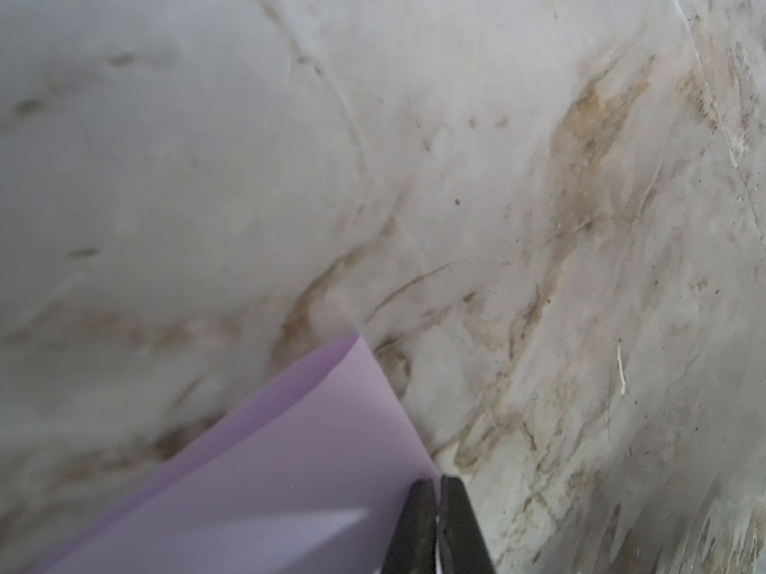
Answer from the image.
hand lateral shift for the lilac paper sheet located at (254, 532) (centimeters; use signs: + is right)	-3.2
the lilac paper sheet depth estimate (centimeters)	7.6
